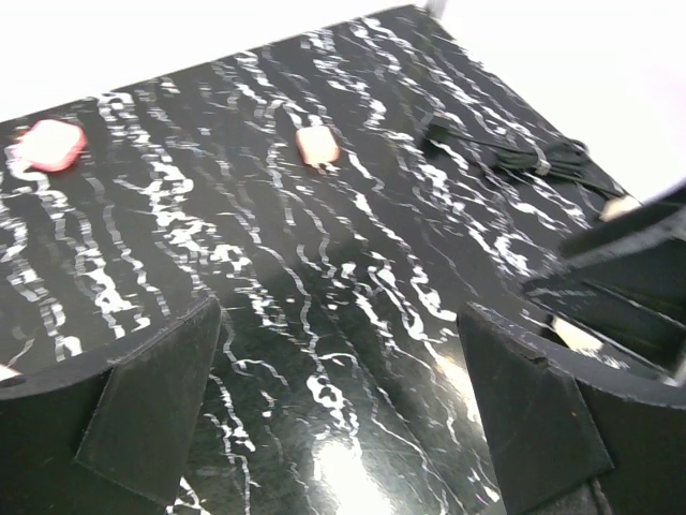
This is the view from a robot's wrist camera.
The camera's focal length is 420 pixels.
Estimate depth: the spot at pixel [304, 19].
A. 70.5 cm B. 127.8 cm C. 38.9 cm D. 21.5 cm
A
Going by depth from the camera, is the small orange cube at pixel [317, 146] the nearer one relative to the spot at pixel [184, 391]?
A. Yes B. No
B
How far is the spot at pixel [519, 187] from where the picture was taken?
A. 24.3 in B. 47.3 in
A
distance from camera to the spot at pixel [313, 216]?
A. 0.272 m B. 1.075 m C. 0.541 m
C
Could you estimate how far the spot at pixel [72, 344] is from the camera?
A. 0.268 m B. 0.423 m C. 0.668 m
B
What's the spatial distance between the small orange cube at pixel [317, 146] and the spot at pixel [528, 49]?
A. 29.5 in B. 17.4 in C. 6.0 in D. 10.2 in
B
